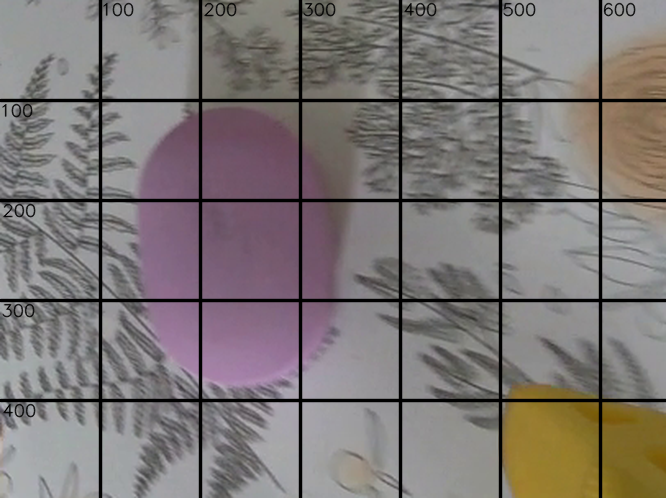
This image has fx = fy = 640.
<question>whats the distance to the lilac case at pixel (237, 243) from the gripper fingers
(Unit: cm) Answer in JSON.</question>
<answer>{"value_cm": 4.6}</answer>
